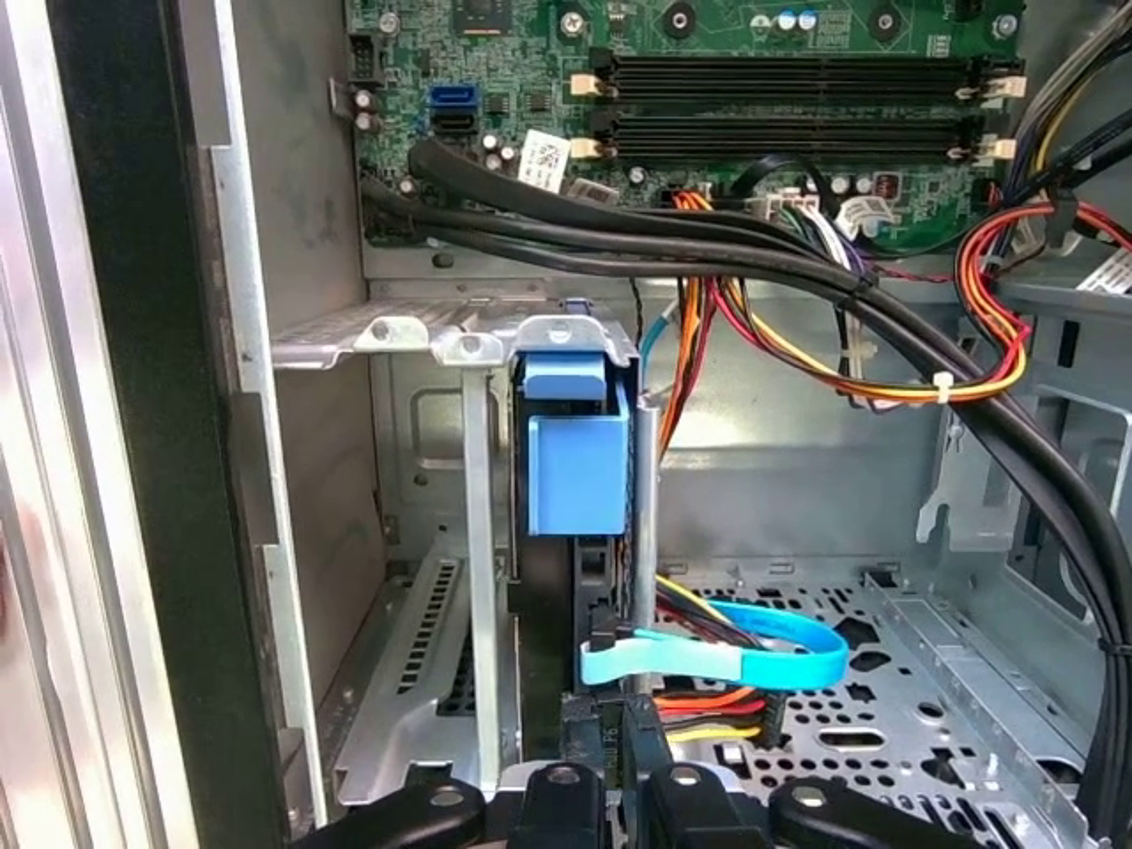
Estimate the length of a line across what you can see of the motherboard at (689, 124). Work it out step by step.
True size: about 23.2 cm
Edge pixels: (358, 124), (1003, 124)
Size in the image = 1003 - 358 = 645 px
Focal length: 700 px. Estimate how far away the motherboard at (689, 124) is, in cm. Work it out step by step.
Distance from the camera = focal length * true size / size in the image = 700 * 23.2 / 645 = 25.2 cm
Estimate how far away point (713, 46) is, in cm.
25.2
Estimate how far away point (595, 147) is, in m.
0.25
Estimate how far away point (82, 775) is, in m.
0.36
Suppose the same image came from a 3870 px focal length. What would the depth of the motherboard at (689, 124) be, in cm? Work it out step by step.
Distance from the camera = focal length * true size / size in the image = 3870 * 23.2 / 645 = 139.2 cm
